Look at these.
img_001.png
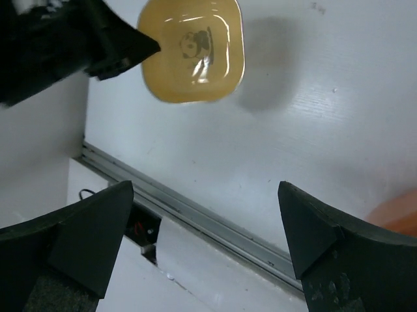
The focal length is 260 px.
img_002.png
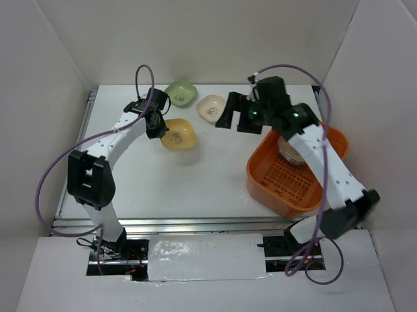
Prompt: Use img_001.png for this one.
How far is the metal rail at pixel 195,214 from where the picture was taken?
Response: 54.8cm

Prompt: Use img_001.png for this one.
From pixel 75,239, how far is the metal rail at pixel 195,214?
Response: 46.9cm

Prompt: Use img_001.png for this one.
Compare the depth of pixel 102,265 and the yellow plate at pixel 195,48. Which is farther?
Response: the yellow plate at pixel 195,48

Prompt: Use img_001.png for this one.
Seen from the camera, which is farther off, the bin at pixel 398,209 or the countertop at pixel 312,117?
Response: the countertop

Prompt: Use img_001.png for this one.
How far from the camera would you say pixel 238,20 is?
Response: 32.1cm

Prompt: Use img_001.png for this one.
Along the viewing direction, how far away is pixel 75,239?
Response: 9.0cm

